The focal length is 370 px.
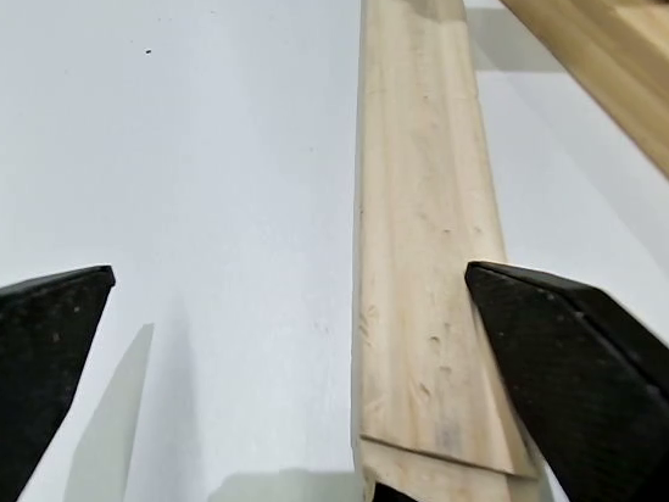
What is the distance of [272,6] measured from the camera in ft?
0.658

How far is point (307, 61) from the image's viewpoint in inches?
6.88

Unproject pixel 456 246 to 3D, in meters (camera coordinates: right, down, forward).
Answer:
(0.035, -0.001, 0.109)

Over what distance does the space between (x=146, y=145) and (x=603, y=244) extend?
0.580 feet

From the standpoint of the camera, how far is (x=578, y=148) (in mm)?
149

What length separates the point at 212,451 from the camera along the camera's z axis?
0.311 feet

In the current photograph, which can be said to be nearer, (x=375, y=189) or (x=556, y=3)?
(x=375, y=189)

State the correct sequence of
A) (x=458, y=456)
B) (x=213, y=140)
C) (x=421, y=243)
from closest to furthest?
(x=458, y=456) < (x=421, y=243) < (x=213, y=140)

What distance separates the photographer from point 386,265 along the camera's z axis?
107 millimetres

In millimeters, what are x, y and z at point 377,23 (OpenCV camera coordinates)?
(18, -99, 167)

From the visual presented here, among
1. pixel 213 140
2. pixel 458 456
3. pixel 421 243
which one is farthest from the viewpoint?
pixel 213 140

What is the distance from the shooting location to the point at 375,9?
0.173 meters

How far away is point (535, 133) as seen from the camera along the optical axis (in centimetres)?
15.4

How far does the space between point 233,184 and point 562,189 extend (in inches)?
4.75

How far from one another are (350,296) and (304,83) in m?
0.104

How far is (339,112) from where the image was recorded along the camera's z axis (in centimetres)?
15.5

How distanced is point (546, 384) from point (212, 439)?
0.081 metres

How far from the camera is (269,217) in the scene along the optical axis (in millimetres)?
132

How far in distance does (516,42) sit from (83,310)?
0.685 feet

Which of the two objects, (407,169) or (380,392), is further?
(407,169)

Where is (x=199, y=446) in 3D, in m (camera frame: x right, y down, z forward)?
(-0.036, 0.053, 0.096)

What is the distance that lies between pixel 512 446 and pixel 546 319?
3.1 cm

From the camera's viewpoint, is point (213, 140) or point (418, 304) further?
point (213, 140)
